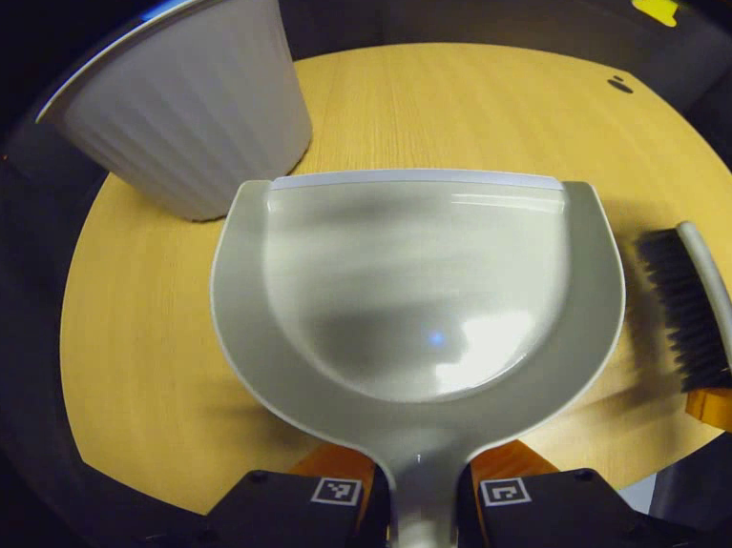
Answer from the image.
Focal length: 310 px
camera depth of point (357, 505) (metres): 0.06
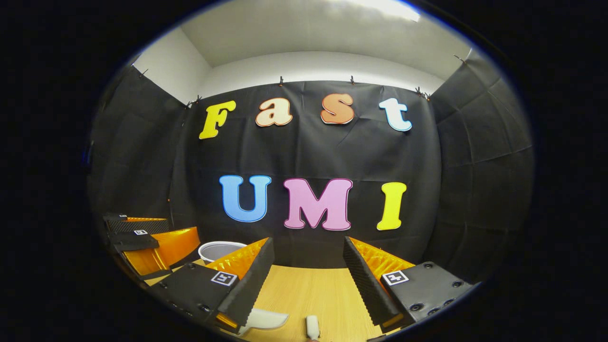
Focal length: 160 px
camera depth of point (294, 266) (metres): 0.73
